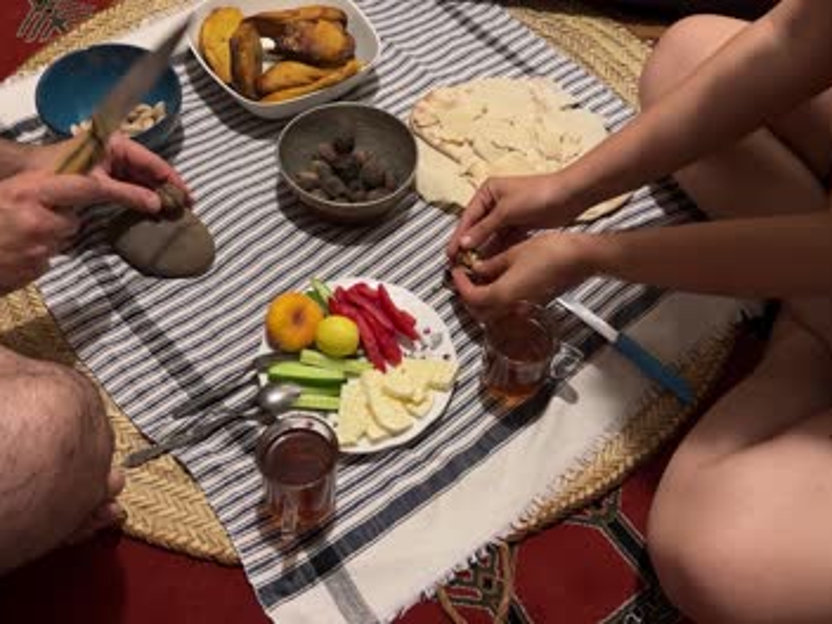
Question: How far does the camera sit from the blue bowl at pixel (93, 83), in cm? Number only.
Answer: 196.0

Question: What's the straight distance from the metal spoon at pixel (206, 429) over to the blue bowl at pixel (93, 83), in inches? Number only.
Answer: 20.0

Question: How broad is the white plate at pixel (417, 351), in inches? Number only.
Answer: 8.9

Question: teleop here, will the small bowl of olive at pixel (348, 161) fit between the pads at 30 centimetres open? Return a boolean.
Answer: true

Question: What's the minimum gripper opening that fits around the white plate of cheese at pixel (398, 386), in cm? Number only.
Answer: 21.5

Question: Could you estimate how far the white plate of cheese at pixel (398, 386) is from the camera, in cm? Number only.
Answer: 172.4

